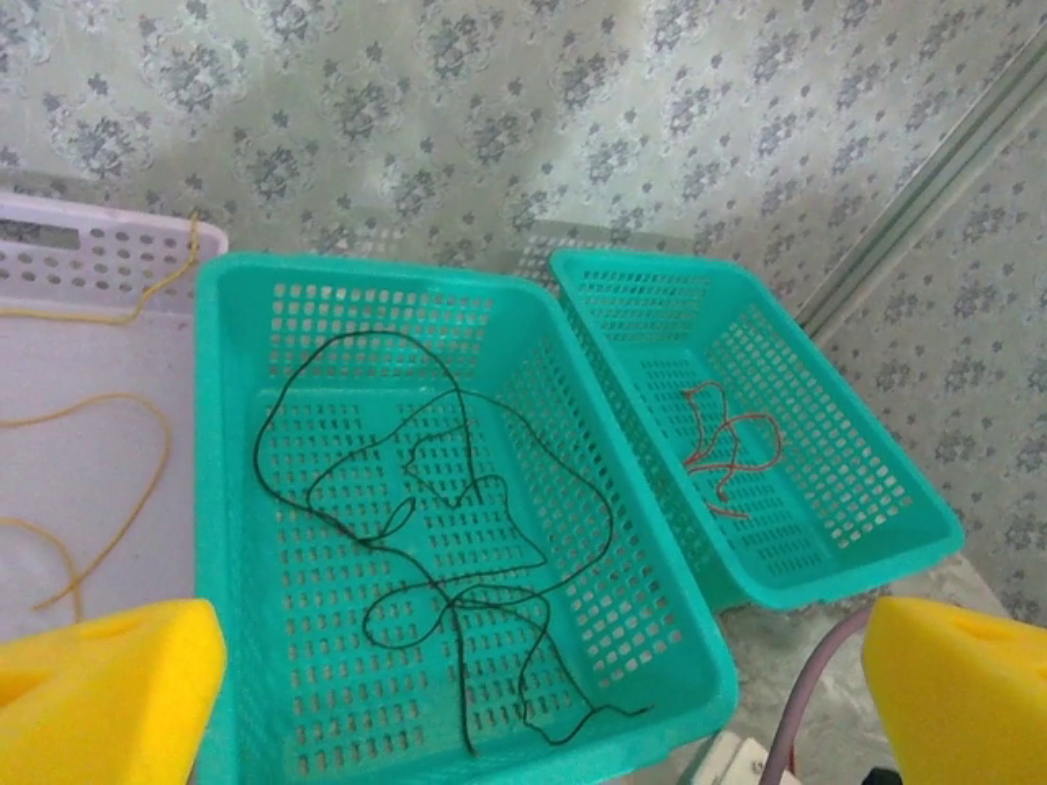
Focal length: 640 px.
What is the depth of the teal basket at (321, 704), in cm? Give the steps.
Real size ≈ 26.1 cm
Edge pixels: (198, 519), (663, 519)
Size in the image = 663 - 198 = 465 px
Distance from the camera = focal length * real size / size in the image = 640 * 26.1 / 465 = 35.9 cm
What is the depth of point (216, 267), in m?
0.41
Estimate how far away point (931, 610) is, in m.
0.08
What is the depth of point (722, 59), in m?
0.56
